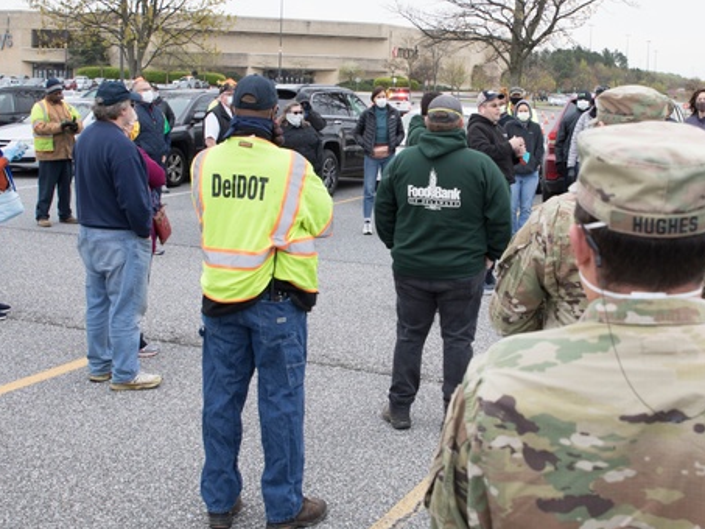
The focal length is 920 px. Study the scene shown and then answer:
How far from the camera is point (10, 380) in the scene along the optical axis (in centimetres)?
631

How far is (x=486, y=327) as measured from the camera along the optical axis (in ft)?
25.3

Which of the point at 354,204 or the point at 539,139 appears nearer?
the point at 539,139

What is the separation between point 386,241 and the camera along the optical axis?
5500 mm

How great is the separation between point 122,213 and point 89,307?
0.70 m

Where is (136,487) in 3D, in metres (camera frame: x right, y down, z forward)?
(-1.04, 1.08, 4.65)

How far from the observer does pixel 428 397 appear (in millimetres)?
5958

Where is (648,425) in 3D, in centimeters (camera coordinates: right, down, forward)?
(45, 24, 139)

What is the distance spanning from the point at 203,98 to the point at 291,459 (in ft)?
45.6

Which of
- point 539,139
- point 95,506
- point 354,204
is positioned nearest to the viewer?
point 95,506

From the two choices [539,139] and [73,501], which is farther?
[539,139]

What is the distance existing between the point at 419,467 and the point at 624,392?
358 centimetres

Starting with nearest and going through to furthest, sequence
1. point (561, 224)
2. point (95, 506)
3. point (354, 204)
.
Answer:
point (561, 224), point (95, 506), point (354, 204)

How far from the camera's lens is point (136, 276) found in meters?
6.09

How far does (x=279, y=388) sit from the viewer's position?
4070 millimetres

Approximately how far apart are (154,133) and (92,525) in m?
8.10

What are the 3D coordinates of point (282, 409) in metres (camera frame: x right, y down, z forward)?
(-0.30, 0.63, 4.08)

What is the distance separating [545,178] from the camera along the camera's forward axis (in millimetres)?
13515

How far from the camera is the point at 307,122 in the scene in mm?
11952

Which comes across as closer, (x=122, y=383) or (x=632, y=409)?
(x=632, y=409)

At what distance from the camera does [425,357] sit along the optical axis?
689 centimetres

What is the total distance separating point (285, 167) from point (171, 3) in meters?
23.8

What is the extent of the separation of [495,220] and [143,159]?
7.76 ft
